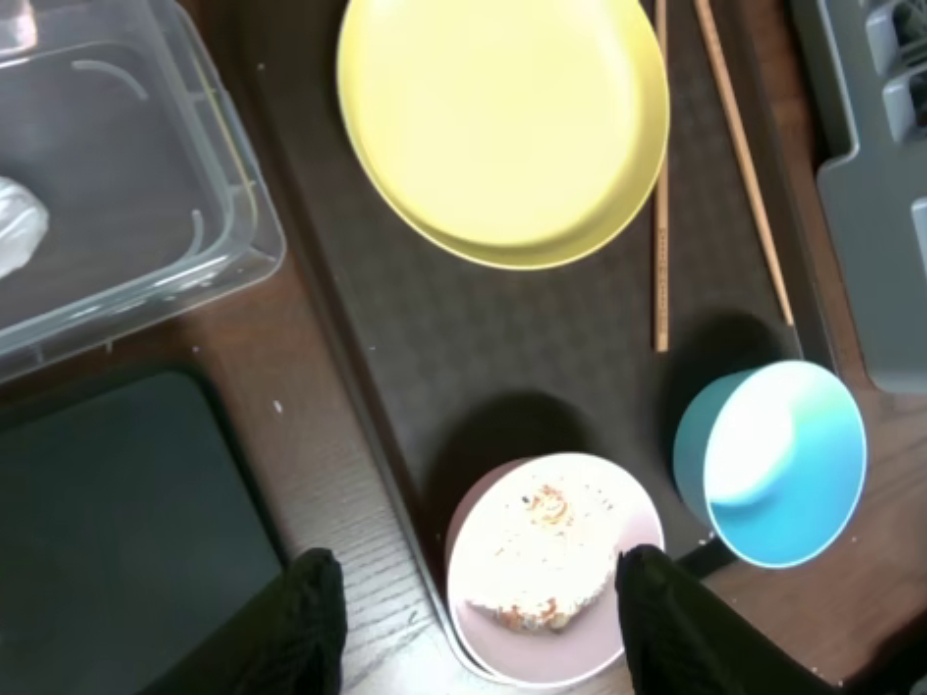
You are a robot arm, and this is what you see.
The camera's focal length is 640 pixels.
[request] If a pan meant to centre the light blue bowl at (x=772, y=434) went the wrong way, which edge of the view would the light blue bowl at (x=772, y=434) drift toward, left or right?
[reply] Right.
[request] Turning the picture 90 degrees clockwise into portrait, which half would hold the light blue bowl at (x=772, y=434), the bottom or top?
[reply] Bottom.
